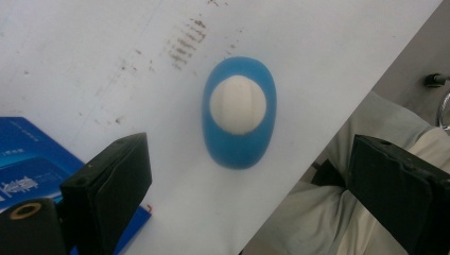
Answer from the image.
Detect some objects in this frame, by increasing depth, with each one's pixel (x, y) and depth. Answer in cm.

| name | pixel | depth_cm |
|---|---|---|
| blue and white plastic device | [239, 109] | 12.8 |
| blue box | [33, 165] | 27.7 |

